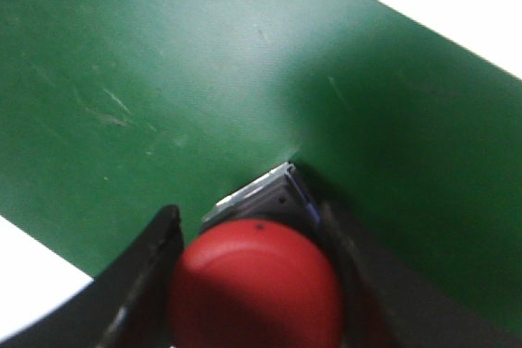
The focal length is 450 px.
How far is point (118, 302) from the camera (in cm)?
7.2
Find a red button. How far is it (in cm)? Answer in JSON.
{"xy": [255, 285], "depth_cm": 8.9}
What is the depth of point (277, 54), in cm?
16.2
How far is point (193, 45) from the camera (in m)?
0.17
